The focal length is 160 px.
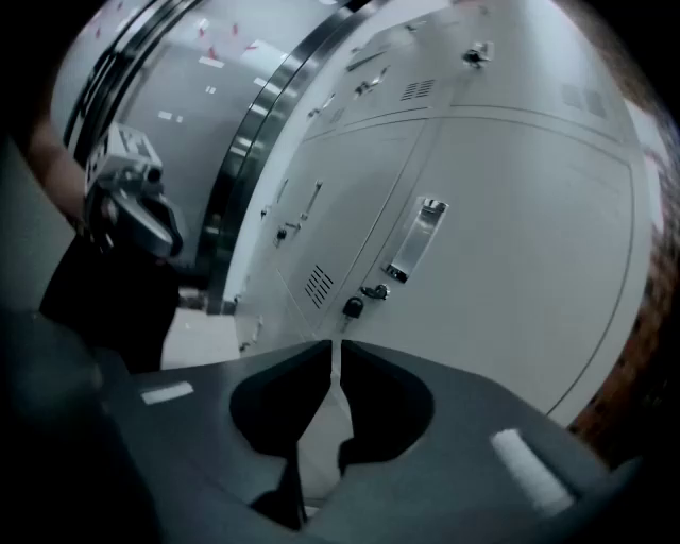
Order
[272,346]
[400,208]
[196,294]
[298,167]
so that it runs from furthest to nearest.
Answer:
[196,294]
[298,167]
[272,346]
[400,208]

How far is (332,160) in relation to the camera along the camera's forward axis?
0.357m

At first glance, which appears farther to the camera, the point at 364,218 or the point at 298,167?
the point at 298,167

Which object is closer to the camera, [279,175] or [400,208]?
[400,208]

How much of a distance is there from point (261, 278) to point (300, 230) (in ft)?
0.878

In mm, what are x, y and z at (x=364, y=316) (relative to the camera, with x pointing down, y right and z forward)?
(66, 34, 219)

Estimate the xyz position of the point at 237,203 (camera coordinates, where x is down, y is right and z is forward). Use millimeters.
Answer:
(-277, -432, 578)

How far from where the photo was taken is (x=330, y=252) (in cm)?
29.4

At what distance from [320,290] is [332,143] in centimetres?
39.4

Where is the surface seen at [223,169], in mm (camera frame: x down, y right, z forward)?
(-403, -471, 499)

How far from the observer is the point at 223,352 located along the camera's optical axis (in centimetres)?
59.3

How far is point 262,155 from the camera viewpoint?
0.537 metres

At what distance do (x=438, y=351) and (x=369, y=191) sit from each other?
25.0cm

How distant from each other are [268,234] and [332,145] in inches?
15.17

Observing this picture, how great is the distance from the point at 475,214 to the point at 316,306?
280mm

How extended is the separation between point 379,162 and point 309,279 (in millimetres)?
260

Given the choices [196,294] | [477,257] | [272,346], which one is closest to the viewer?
[477,257]

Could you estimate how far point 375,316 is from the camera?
208 millimetres

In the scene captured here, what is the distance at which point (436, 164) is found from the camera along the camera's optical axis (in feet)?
0.579

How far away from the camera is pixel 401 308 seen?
0.185m

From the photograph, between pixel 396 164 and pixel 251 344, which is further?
pixel 251 344

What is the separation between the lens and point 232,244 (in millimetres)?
639

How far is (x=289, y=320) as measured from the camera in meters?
0.356
